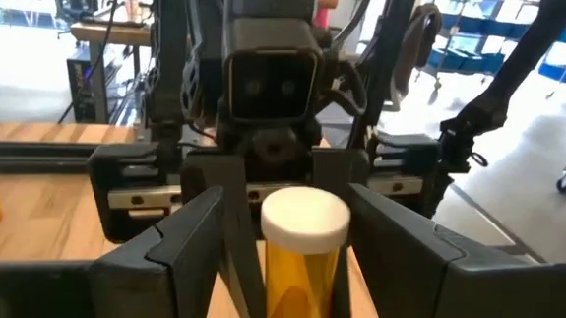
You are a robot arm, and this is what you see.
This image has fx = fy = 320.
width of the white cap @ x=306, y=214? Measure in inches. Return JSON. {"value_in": 1.0}
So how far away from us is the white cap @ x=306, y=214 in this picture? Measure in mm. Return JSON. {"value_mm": 90}
